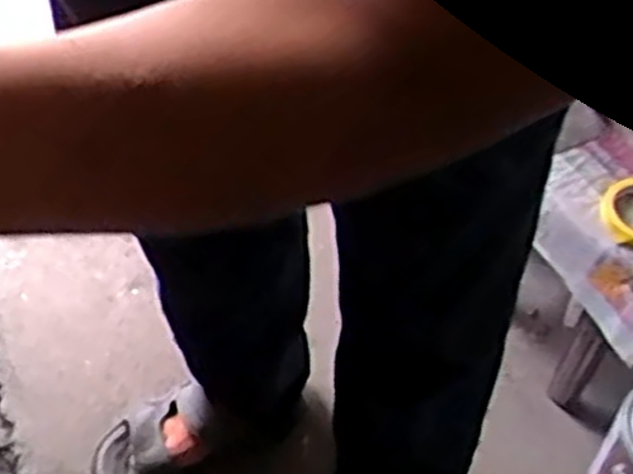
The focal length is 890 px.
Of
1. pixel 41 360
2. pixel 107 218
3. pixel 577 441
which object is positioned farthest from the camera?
pixel 41 360

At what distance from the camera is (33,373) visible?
46.66 inches

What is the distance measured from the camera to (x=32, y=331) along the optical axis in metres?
1.22

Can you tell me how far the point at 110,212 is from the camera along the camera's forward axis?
296 mm

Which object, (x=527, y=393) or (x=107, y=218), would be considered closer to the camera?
(x=107, y=218)

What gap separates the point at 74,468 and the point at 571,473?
0.60 metres

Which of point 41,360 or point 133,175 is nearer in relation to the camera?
point 133,175

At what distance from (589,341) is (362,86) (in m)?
0.85

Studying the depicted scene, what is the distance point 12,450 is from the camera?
114.1 cm

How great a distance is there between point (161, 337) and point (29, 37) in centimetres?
82.1

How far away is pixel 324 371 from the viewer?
114.0 centimetres

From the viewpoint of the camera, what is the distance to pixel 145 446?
41.64 inches

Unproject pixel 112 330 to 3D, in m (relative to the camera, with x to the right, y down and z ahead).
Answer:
(-0.280, 0.128, 1.220)

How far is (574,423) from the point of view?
3.612ft

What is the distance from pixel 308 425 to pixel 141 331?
0.886 feet

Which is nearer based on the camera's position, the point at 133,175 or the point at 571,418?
the point at 133,175

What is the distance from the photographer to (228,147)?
30.4 cm

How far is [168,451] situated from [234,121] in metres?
0.82

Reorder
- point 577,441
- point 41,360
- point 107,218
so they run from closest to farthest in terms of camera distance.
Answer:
point 107,218, point 577,441, point 41,360

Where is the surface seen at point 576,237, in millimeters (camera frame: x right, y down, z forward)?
(294, 1, 1003)

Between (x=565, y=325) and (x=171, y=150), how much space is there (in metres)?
1.00

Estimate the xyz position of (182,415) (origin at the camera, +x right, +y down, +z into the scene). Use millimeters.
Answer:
(-161, 213, 1065)

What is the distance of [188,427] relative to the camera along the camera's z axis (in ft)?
3.45
